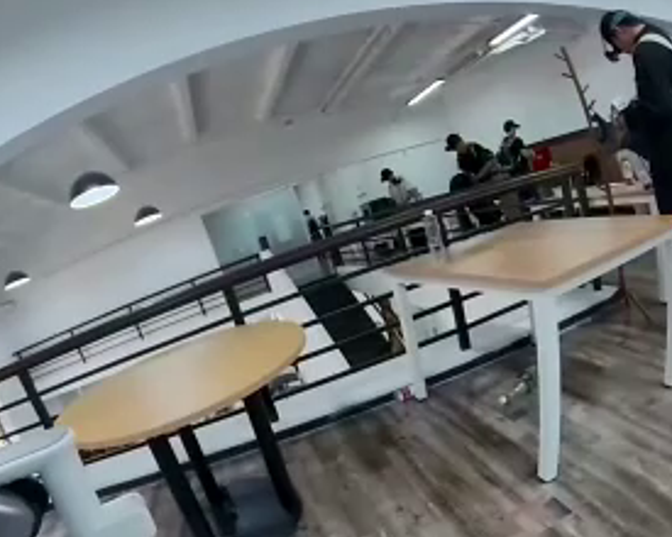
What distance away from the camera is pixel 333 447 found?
1.758 m

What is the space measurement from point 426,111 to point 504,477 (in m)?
8.282

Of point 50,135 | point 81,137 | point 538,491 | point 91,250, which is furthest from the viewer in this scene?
point 91,250

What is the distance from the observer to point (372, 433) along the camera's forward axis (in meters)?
1.822

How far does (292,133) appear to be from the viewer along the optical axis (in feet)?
24.652

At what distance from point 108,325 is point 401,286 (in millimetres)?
1595

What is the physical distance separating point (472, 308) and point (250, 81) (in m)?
4.882

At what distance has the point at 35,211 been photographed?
5.324 m

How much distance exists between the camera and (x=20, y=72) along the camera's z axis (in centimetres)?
152.0

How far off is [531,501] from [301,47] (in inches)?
225.68

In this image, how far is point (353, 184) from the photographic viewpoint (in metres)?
8.128

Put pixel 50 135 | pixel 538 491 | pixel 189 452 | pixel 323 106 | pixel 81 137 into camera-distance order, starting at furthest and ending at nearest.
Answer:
1. pixel 323 106
2. pixel 81 137
3. pixel 50 135
4. pixel 189 452
5. pixel 538 491

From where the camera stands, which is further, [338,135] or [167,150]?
[338,135]

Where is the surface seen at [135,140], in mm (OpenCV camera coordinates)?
(-3123, -2272, 5538)

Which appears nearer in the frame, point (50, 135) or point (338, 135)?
point (50, 135)

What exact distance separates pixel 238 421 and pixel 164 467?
1123 mm

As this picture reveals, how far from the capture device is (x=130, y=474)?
5.675 ft

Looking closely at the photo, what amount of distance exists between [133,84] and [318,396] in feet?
6.744

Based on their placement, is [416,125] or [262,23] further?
[416,125]

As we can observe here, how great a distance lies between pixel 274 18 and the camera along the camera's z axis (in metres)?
1.928

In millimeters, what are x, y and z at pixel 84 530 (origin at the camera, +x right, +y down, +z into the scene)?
(-117, 126, 120)

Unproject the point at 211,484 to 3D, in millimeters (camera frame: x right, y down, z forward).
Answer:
(-534, 992, 1440)

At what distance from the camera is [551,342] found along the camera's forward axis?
3.792ft
